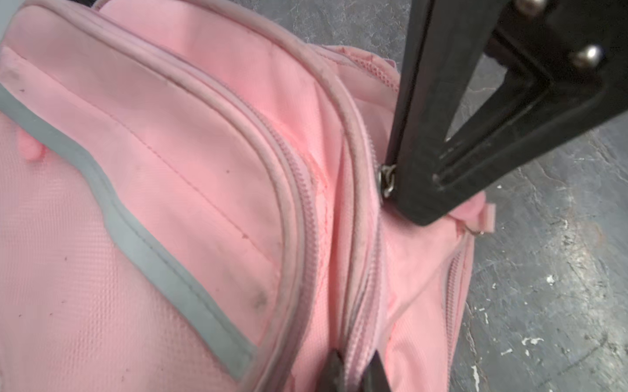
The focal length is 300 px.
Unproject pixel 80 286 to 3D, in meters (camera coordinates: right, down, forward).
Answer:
(-0.096, 0.036, 0.138)

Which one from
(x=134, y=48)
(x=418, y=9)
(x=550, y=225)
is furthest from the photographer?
(x=550, y=225)

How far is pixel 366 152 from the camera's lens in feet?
0.297

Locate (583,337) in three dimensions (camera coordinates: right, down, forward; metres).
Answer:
(0.167, 0.082, 0.161)

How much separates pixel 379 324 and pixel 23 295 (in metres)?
0.173

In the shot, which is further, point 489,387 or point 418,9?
point 489,387

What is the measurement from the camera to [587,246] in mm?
177

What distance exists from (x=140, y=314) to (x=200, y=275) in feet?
0.109

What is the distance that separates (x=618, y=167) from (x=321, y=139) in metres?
0.236

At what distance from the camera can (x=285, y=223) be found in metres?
0.089

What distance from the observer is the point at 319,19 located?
0.388 m

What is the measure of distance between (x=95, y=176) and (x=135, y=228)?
4.2 cm

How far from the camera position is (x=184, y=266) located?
10.3 cm

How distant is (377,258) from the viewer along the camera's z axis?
0.280ft

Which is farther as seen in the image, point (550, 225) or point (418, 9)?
point (550, 225)

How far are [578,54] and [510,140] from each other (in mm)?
25

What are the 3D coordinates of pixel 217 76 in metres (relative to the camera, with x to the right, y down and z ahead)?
(-0.038, -0.045, 0.126)

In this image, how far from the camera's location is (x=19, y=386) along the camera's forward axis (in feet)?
0.482

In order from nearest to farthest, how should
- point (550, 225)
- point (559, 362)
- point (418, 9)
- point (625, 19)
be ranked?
point (625, 19)
point (418, 9)
point (559, 362)
point (550, 225)

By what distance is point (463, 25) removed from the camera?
0.064 m

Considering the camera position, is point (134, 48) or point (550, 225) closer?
point (134, 48)

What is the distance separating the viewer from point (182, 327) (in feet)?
0.329

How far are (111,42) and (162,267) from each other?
0.319 ft
